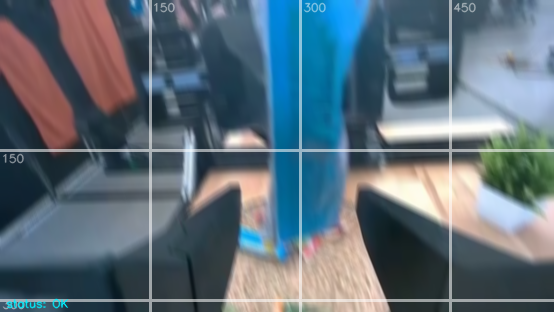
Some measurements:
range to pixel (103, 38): 2.5 m
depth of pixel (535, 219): 0.5 m
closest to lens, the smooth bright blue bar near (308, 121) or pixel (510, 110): the smooth bright blue bar near (308, 121)
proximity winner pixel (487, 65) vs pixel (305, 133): pixel (305, 133)
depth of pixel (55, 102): 2.1 m
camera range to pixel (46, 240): 1.7 m
